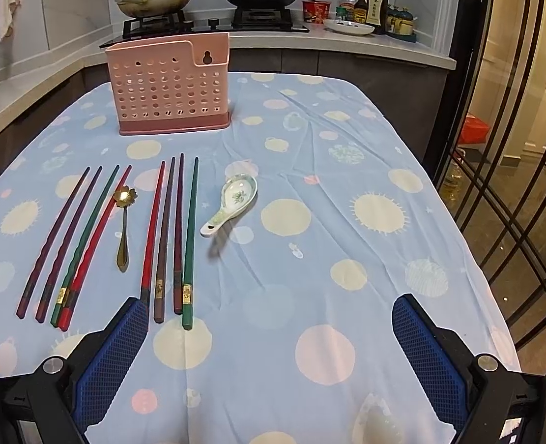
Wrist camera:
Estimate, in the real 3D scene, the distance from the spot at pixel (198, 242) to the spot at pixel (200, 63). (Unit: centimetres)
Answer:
About 31.3 cm.
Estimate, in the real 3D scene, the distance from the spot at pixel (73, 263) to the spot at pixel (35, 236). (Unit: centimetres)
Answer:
About 8.7 cm.
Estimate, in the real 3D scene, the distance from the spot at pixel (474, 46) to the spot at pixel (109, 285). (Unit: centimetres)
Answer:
About 121.0 cm.
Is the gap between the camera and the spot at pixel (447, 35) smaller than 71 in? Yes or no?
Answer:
Yes
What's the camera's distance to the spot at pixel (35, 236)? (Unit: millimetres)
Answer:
I'd estimate 273 mm.
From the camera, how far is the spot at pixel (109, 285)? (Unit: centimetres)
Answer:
Its depth is about 24.0 cm.
